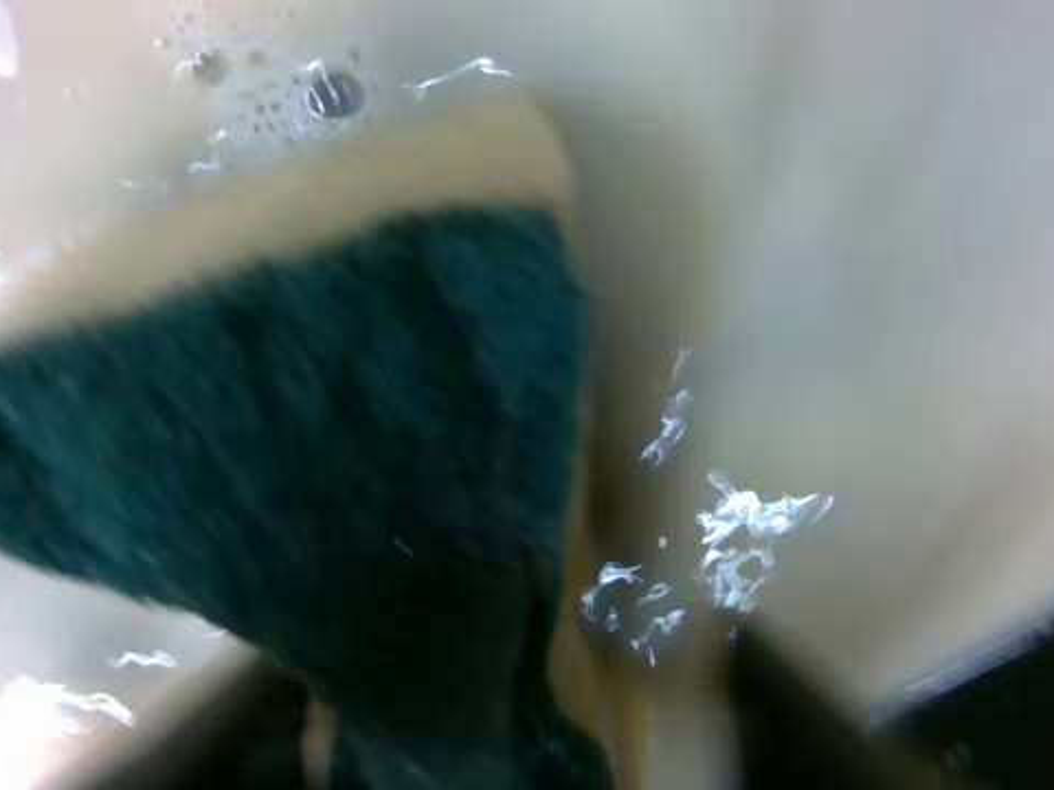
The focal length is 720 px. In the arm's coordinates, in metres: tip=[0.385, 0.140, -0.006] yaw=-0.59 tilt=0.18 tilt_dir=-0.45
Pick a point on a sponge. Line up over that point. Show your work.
Sponge: at (247, 424)
Going straight down, the gripper lands at: (511, 647)
Offset right in the picture ≈ -0.029 m
Offset up in the picture ≈ 0.033 m
Picture right, in the arm's axes = (cos(yaw), sin(yaw)) = (cos(-0.59), sin(-0.59)) = (0.831, -0.556)
Picture up, in the arm's axes = (-sin(yaw), cos(yaw)) = (0.556, 0.831)
Move = offset right * picture right + offset up * picture up = -0.029 * (0.831, -0.556) + 0.033 * (0.556, 0.831) = (-0.006, 0.044) m
New position = tip + move = (0.385, 0.140) + (-0.006, 0.044) = (0.379, 0.184) m
Distance to move = sqrt((-0.006)^2 + 0.044^2) = 0.044 m
Lined up to begin with (within 0.02 m)? 0.044 >= 0.02, so no
